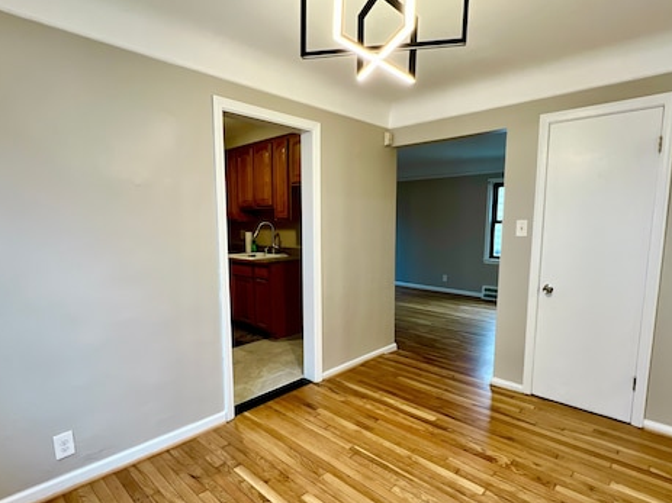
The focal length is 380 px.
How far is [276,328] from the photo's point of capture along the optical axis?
4.13 m

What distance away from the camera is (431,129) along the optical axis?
3.33 meters

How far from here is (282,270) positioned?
4.11 m

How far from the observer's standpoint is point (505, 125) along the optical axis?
291cm

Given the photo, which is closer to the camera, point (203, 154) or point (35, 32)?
point (35, 32)

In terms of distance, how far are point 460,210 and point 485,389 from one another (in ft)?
15.5

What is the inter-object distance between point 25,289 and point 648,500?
311 cm

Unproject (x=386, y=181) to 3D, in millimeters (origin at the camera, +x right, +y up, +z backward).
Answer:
(484, 648, -3639)

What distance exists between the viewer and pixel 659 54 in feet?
7.49

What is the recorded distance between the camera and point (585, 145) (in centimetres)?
257

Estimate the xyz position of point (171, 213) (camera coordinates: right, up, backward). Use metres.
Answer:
(-0.94, 0.21, -2.19)

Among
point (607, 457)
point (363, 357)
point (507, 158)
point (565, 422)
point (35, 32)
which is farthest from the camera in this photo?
point (363, 357)

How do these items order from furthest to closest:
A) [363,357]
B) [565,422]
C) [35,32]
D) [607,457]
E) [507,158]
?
1. [363,357]
2. [507,158]
3. [565,422]
4. [607,457]
5. [35,32]

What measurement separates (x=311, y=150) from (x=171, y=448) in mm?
2244

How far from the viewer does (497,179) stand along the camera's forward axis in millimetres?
6756

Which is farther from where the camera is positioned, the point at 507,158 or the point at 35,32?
the point at 507,158

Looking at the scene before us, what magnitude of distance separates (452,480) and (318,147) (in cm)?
239

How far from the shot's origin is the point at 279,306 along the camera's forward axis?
13.5ft

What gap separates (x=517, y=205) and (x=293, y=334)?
2689mm

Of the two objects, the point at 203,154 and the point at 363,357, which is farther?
the point at 363,357

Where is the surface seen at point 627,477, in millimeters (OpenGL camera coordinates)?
(1553, -1210, -1930)

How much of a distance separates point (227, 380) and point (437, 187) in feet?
19.9

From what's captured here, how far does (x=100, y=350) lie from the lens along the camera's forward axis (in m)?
1.95
